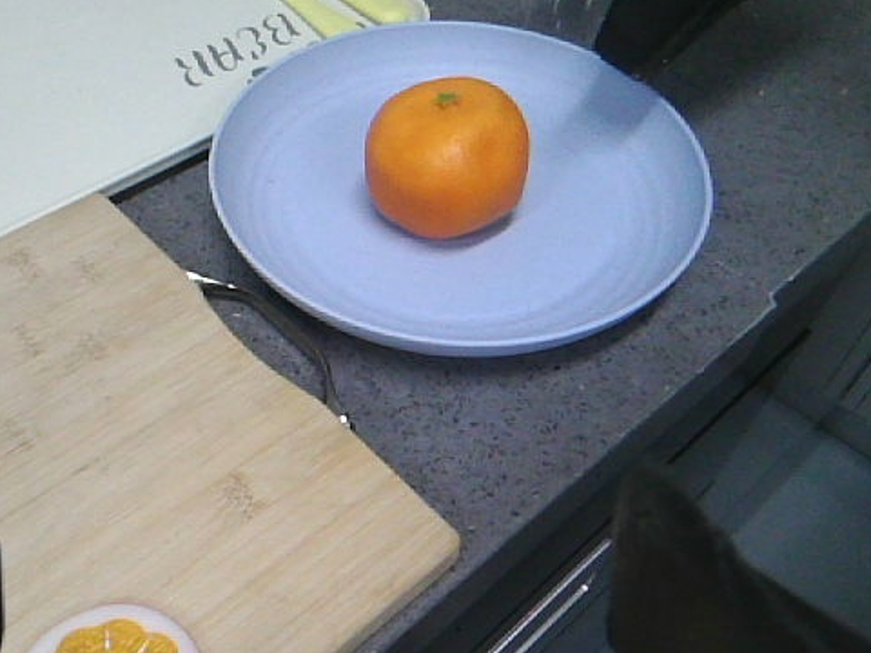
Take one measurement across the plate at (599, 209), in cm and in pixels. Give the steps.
Real span ~ 21.8 cm
Edge pixels: (209, 189), (712, 189)
Span in the image = 712 - 209 = 503 px
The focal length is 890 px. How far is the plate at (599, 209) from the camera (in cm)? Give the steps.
Distance = focal length * real span / span in the image = 890 * 21.8 / 503 = 38.6 cm
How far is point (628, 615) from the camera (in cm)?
9.9
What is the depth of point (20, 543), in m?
0.303
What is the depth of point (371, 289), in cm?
39.2
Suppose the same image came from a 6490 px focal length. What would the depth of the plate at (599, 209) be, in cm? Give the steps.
Distance = focal length * real span / span in the image = 6490 * 21.8 / 503 = 281.3 cm
